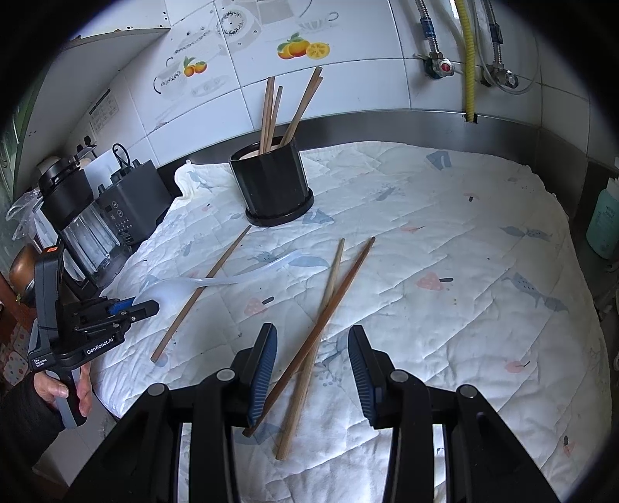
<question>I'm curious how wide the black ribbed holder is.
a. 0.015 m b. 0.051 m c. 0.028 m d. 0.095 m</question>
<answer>d</answer>
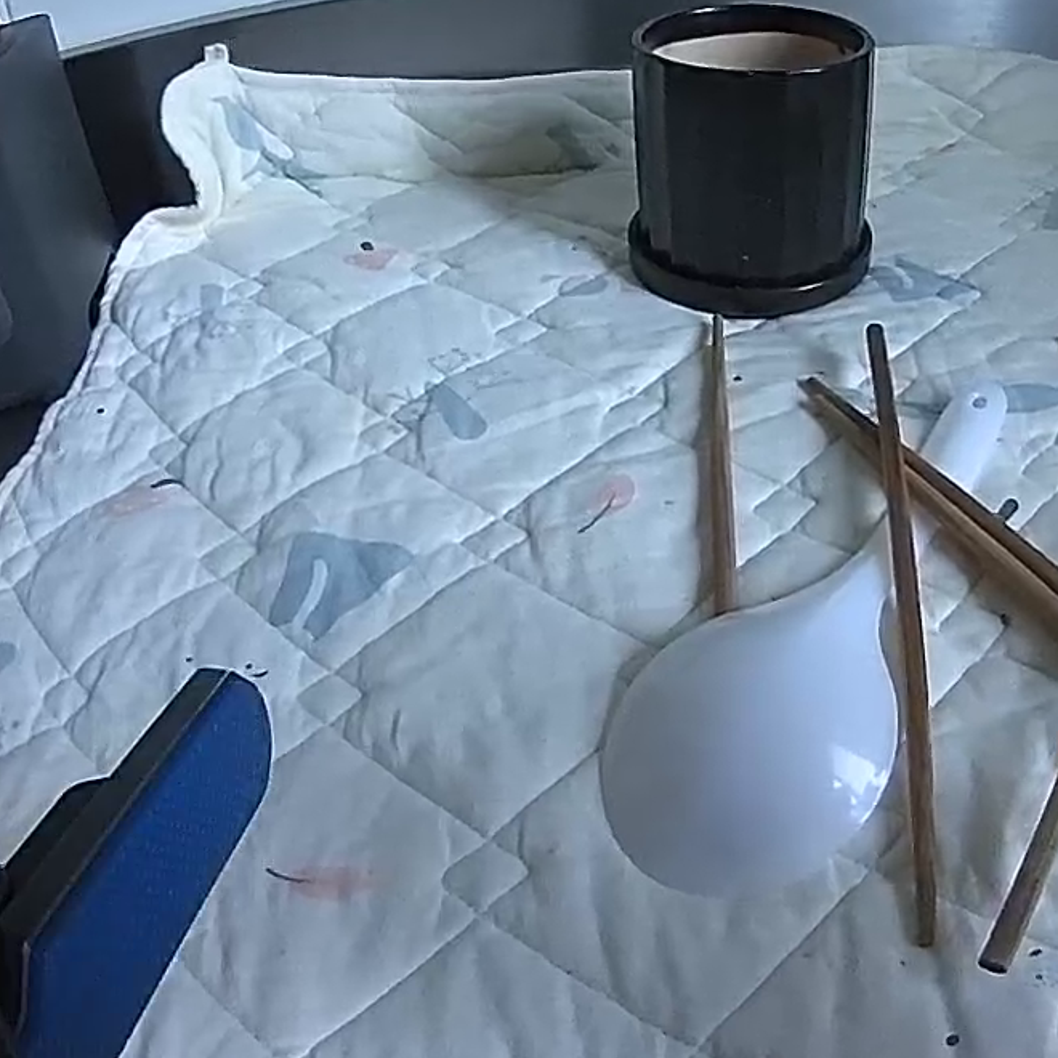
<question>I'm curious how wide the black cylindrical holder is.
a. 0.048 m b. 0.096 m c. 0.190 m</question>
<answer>b</answer>
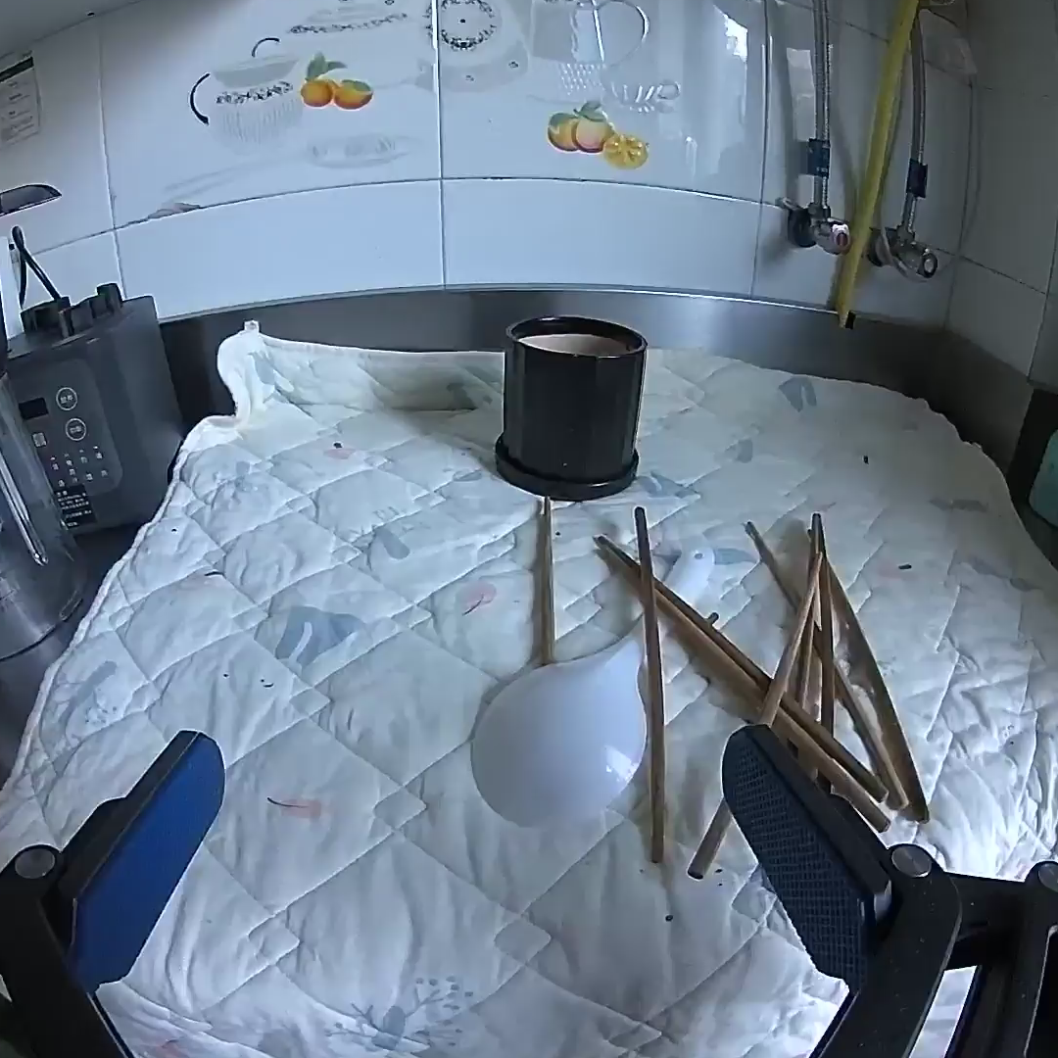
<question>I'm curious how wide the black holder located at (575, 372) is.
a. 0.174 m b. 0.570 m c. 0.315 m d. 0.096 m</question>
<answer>d</answer>
